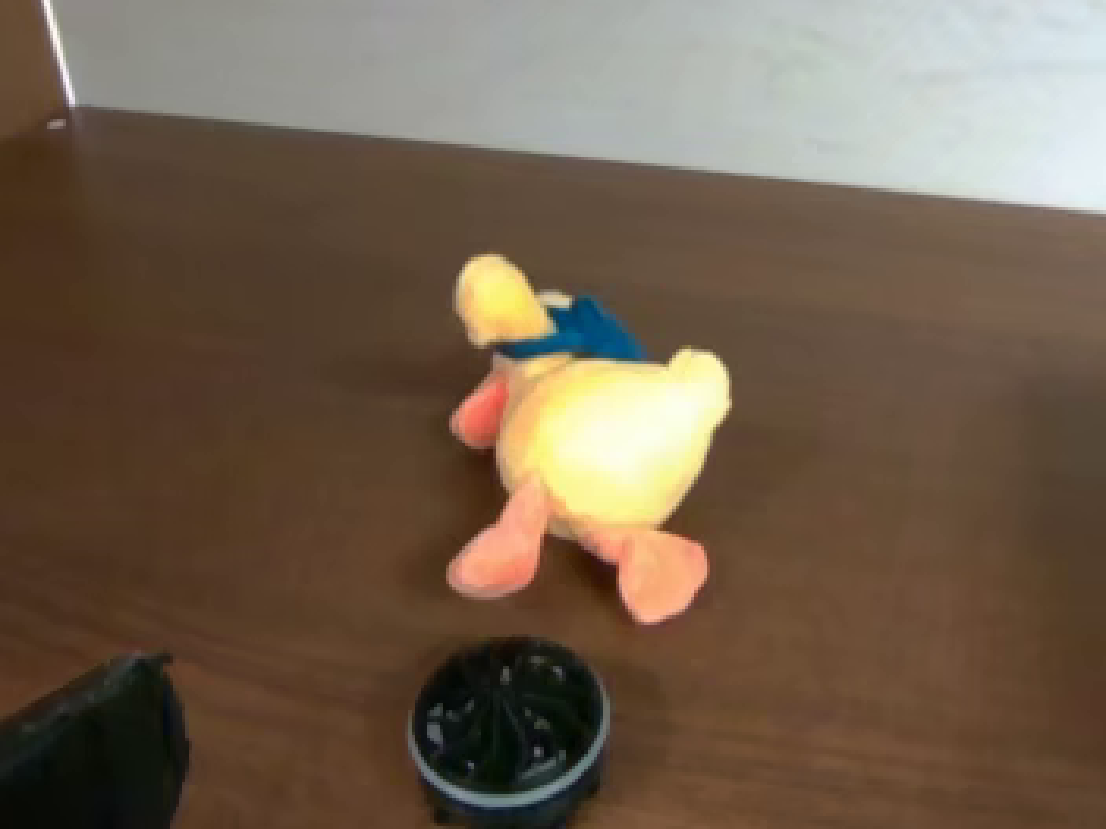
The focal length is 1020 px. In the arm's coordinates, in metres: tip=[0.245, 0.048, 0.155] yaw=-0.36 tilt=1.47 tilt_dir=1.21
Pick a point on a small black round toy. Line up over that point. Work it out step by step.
Small black round toy: at (510, 723)
Going straight down, the gripper lands: below the picture
Gap right in the picture ≈ -0.035 m
Gap up in the picture ≈ 0.107 m
Picture right, in the arm's axes = (cos(yaw), sin(yaw)) = (cos(-0.36), sin(-0.36)) = (0.936, -0.352)
Picture up, in the arm's axes = (-sin(yaw), cos(yaw)) = (0.352, 0.936)
Move = gap right * picture right + gap up * picture up = -0.035 * (0.936, -0.352) + 0.107 * (0.352, 0.936) = (0.005, 0.112) m
Goal = tip + move = (0.245, 0.048) + (0.005, 0.112) = (0.250, 0.160) m
Distance to move = sqrt(0.005^2 + 0.112^2) = 0.112 m
Lined up before the move (within 0.02 m)? 0.112 >= 0.02, so no
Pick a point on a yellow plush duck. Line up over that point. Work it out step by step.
Yellow plush duck: at (592, 419)
Going straight down, the gripper lands: below the picture
Gap right in the picture ≈ -0.020 m
Gap up in the picture ≈ 0.199 m
Picture right, in the arm's axes = (cos(yaw), sin(yaw)) = (cos(-0.36), sin(-0.36)) = (0.936, -0.352)
Picture up, in the arm's axes = (-sin(yaw), cos(yaw)) = (0.352, 0.936)
Move = gap right * picture right + gap up * picture up = -0.020 * (0.936, -0.352) + 0.199 * (0.352, 0.936) = (0.051, 0.193) m
Goal = tip + move = (0.245, 0.048) + (0.051, 0.193) = (0.296, 0.241) m
Distance to move = sqrt(0.051^2 + 0.193^2) = 0.200 m
Lined up before the move (within 0.02 m)? 0.200 >= 0.02, so no
